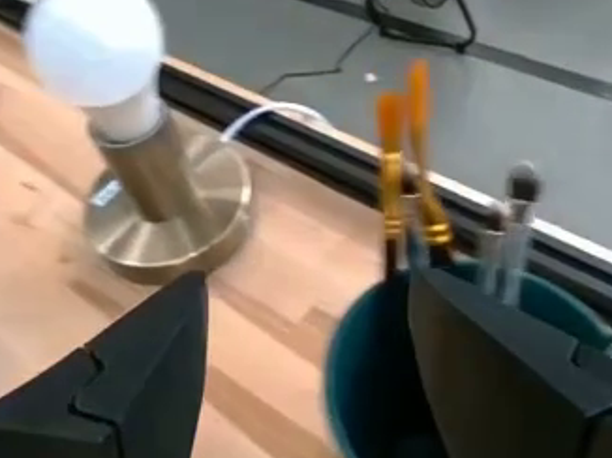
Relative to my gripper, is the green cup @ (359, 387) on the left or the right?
right
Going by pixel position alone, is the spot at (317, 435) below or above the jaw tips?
below
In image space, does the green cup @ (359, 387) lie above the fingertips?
no
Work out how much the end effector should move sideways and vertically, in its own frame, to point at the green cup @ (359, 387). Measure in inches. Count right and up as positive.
[0.7, -2.6]
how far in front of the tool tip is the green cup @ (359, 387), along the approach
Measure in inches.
2.2
